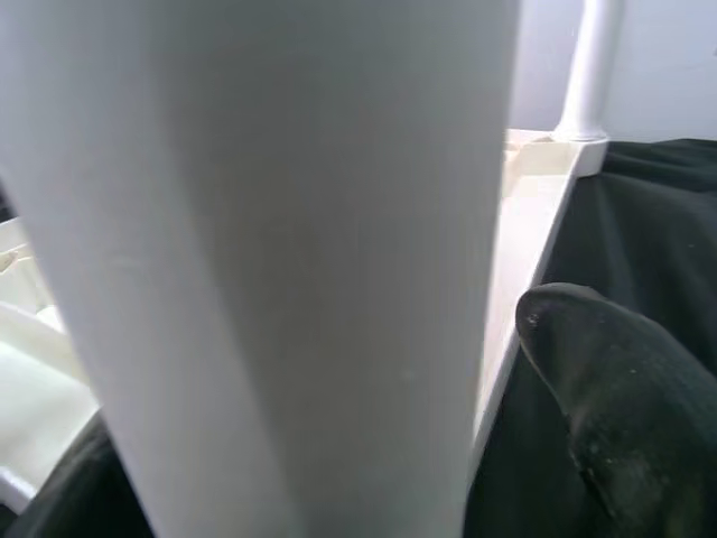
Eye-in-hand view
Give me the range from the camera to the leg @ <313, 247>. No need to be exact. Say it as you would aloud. Five centimetres
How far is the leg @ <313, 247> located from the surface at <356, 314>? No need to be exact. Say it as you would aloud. One centimetre
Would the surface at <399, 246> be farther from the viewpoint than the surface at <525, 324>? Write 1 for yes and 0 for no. 0
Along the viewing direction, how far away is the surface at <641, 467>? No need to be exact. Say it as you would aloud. Six centimetres
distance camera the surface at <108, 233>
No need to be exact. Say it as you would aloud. Five centimetres
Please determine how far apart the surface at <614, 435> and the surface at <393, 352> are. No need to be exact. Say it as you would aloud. Three centimetres
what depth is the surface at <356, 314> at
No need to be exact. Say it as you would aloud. Six centimetres
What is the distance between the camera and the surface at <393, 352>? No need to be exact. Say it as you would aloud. Six centimetres
